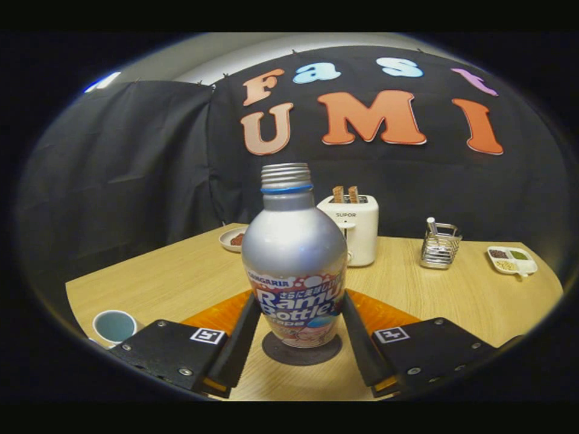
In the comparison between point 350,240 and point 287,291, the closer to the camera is point 287,291.
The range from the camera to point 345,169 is 30.5 inches.
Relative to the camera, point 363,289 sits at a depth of 12.9 inches.
